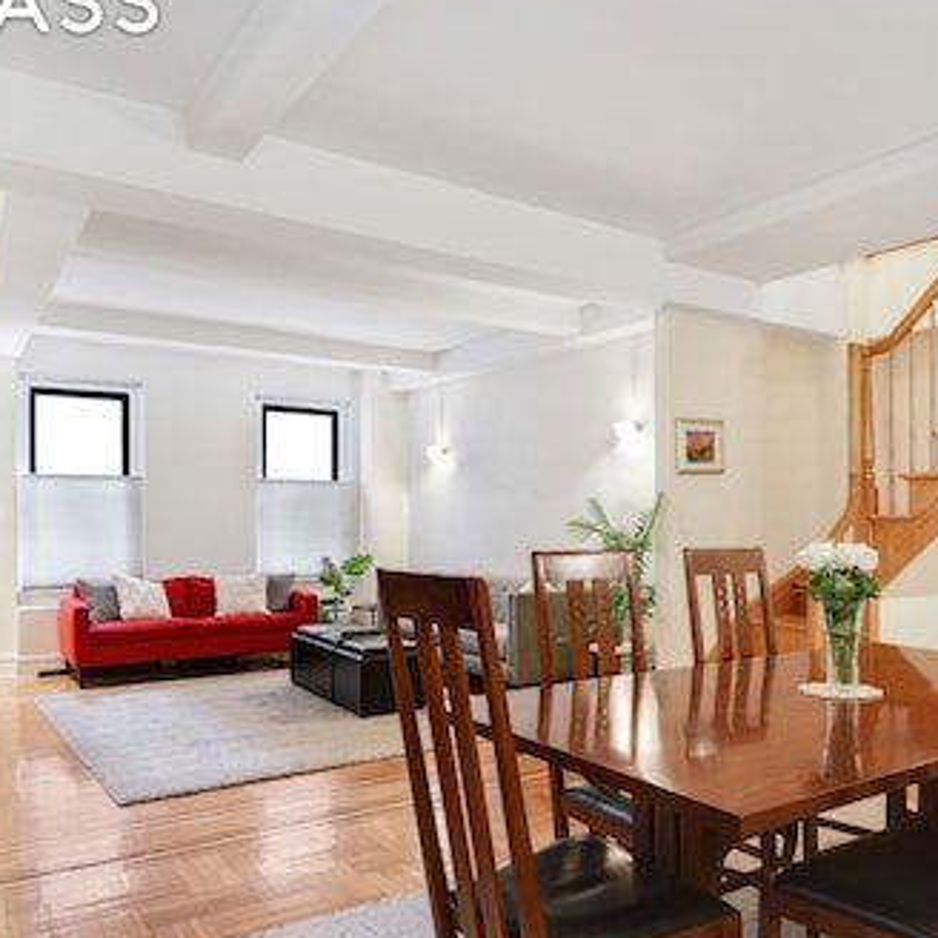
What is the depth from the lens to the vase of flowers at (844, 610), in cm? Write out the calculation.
Opposite edges: (837, 541), (842, 700)
True size parallel to the image plane ≈ 39.5 cm
Size in the image = √((842 - 837)² + (700 - 541)²) = 159 px
Focal length ≈ 910 px
Distance = focal length · true size / size in the image = 910 · 39.5 / 159 = 226.1 cm
